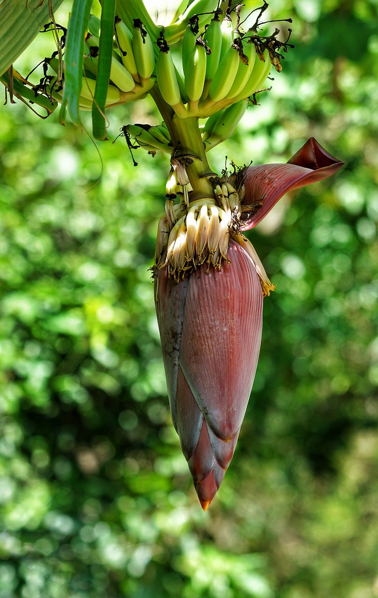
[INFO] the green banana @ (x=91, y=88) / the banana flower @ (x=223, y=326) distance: 26.2 centimeters
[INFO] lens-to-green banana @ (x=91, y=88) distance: 79.3 centimeters
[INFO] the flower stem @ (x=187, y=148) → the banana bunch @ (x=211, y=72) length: 9.0 centimeters
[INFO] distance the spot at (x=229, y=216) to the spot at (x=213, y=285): 7.3 centimeters
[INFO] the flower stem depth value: 77.9 centimeters
